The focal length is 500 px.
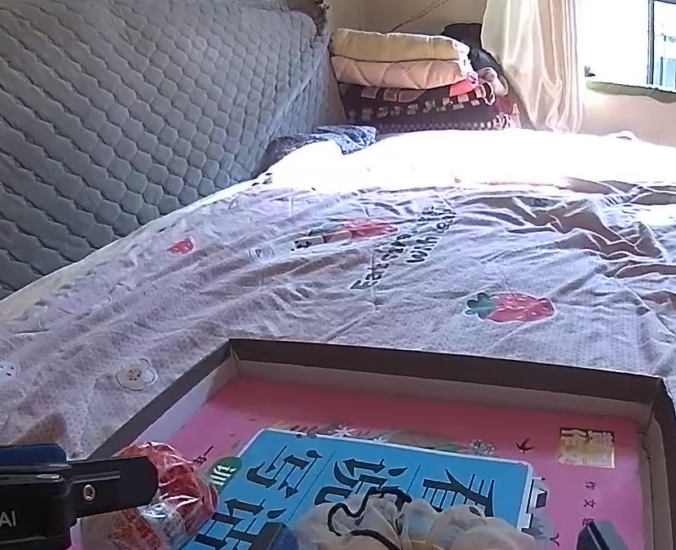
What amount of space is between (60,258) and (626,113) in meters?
2.626

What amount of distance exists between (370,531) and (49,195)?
87.0cm

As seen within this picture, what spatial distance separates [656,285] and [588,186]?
14.60 inches

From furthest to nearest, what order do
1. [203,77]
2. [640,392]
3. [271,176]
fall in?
[203,77] → [271,176] → [640,392]

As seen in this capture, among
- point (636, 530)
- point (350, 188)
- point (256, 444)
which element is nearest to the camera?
point (636, 530)

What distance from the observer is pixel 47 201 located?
2.574ft

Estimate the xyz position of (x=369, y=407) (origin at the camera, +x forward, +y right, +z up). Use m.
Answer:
(0.307, 0.019, -0.083)

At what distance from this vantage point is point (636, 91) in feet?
7.401

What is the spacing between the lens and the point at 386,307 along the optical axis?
43.8 centimetres

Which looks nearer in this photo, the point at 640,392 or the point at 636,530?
the point at 636,530

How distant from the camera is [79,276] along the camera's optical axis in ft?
2.256

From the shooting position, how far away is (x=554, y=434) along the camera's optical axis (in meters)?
0.249

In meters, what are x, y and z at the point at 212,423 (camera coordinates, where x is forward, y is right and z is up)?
(0.319, -0.087, -0.095)

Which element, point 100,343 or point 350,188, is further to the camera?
point 350,188

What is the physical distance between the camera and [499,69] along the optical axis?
222.9 centimetres

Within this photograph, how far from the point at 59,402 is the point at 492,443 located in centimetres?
33.3

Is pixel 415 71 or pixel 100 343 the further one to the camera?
pixel 415 71

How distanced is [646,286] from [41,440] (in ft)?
1.779

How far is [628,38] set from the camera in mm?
2663

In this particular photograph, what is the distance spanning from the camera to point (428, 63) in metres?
1.763

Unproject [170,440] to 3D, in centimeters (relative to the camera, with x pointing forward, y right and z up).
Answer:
(30.8, -11.5, -10.2)

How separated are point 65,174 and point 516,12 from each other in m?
2.239

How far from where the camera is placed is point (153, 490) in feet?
0.554
